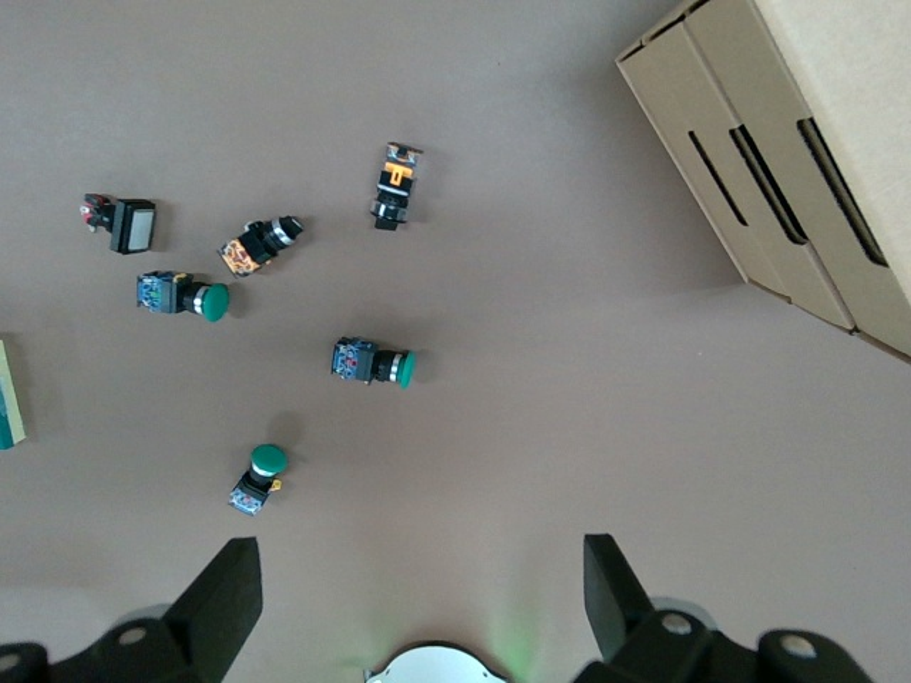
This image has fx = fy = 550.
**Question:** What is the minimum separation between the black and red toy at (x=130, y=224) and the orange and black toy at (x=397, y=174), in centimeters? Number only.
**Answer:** 21

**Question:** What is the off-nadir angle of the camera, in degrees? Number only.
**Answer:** 19

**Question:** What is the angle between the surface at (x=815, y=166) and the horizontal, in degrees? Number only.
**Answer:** 89

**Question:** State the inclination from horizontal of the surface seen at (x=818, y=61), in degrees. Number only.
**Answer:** 1

